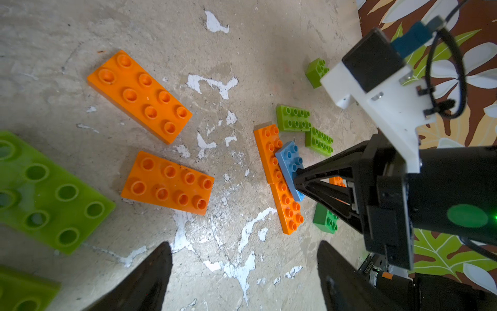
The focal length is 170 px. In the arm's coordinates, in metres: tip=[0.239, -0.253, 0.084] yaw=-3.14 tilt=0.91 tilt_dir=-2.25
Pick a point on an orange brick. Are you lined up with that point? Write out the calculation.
Orange brick: at (119, 80)
Going straight down, the gripper lands at: (192, 228)
Gap right in the image ≈ -0.063 m
Gap up in the image ≈ 0.101 m
Image right, in the arm's axes = (cos(yaw), sin(yaw)) = (cos(-3.14), sin(-3.14)) = (-1.000, -0.002)
Image up, in the arm's axes = (-sin(yaw), cos(yaw)) = (0.002, -1.000)
Move = gap right · image right + gap up · image up = -0.063 · (-1.000, -0.002) + 0.101 · (0.002, -1.000) = (0.063, -0.101) m
Target = tip + move = (0.239, -0.253) + (0.063, -0.101) = (0.302, -0.354) m
Length of the move = √(0.063² + (-0.101)²) = 0.119 m
Lined up (within 0.02 m)? 0.119 ≥ 0.02, so no
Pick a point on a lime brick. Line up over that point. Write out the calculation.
Lime brick: at (50, 206)
Going straight down, the gripper lands at: (192, 228)
Gap right in the image ≈ -0.085 m
Gap up in the image ≈ 0.023 m
Image right, in the arm's axes = (cos(yaw), sin(yaw)) = (cos(-3.14), sin(-3.14)) = (-1.000, -0.002)
Image up, in the arm's axes = (-sin(yaw), cos(yaw)) = (0.002, -1.000)
Move = gap right · image right + gap up · image up = -0.085 · (-1.000, -0.002) + 0.023 · (0.002, -1.000) = (0.085, -0.023) m
Target = tip + move = (0.239, -0.253) + (0.085, -0.023) = (0.324, -0.276) m
Length of the move = √(0.085² + (-0.023)²) = 0.088 m
Lined up already (within 0.02 m)? 0.088 ≥ 0.02, so no
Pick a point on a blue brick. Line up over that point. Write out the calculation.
Blue brick: at (289, 158)
Going straight down, the gripper lands at: (192, 228)
Gap right in the image ≈ 0.105 m
Gap up in the image ≈ 0.066 m
Image right, in the arm's axes = (cos(yaw), sin(yaw)) = (cos(-3.14), sin(-3.14)) = (-1.000, -0.002)
Image up, in the arm's axes = (-sin(yaw), cos(yaw)) = (0.002, -1.000)
Move = gap right · image right + gap up · image up = 0.105 · (-1.000, -0.002) + 0.066 · (0.002, -1.000) = (-0.105, -0.066) m
Target = tip + move = (0.239, -0.253) + (-0.105, -0.066) = (0.134, -0.319) m
Length of the move = √((-0.105)² + (-0.066)²) = 0.124 m
Lined up already (within 0.02 m)? 0.124 ≥ 0.02, so no
